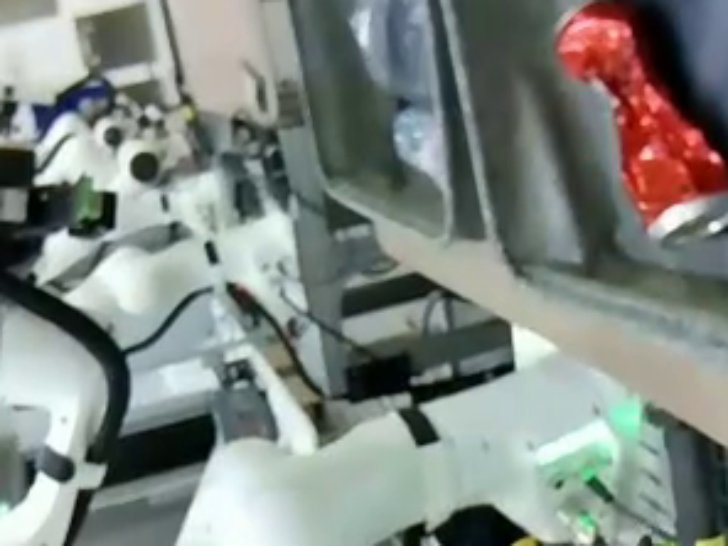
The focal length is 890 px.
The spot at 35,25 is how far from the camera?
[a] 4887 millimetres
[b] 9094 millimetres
a
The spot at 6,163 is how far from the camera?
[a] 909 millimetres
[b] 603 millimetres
b
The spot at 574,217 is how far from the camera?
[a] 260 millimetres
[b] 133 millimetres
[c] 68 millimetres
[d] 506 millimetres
d
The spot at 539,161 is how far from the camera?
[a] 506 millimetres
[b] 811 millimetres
a
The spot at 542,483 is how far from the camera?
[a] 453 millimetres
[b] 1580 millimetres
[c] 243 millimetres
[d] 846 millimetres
d
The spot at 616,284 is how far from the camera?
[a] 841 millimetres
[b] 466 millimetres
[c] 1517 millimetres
b
